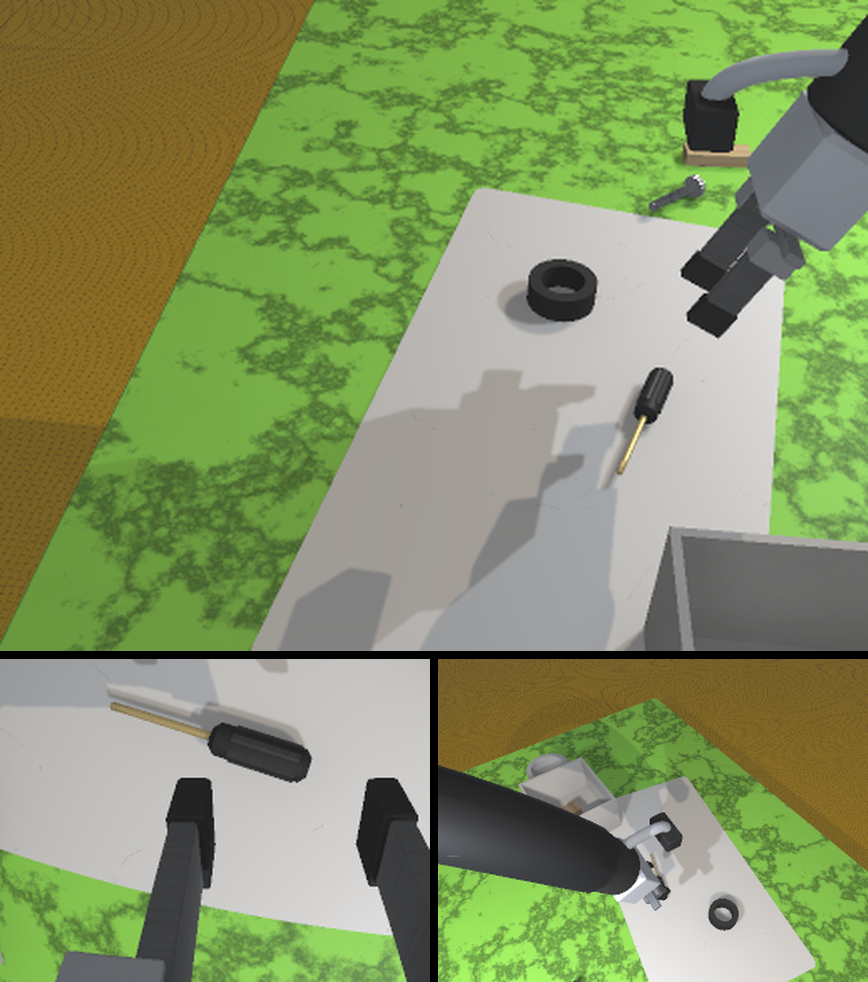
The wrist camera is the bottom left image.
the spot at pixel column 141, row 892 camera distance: 21.0 centimetres
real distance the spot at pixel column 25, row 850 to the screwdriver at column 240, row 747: 13.8 centimetres
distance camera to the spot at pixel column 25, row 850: 22.0 centimetres
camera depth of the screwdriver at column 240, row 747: 17.1 centimetres
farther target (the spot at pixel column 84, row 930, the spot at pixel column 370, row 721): the spot at pixel column 84, row 930
